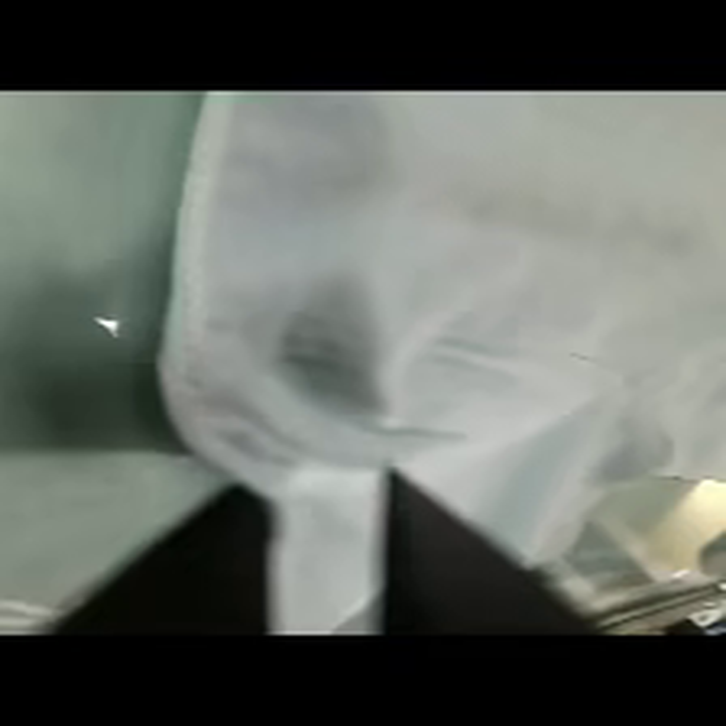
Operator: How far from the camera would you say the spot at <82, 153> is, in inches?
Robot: About 4.2 in.
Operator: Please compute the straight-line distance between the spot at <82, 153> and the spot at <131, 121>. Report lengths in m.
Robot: Looks like 0.008 m.
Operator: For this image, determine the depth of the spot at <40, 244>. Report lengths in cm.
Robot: It's roughly 11.2 cm from the lens.
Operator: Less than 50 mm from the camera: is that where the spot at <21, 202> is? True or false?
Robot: False
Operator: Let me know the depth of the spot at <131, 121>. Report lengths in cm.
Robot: It's about 10.7 cm away.
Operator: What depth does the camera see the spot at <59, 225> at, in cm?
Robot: Somewhere near 11.2 cm.
